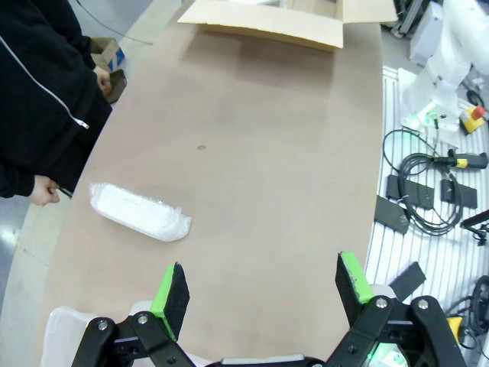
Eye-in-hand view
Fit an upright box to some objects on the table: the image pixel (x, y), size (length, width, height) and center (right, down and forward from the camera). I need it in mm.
- bubble-wrapped white package: [153, 218], [185, 57, 78], [-186, 53, 458] mm

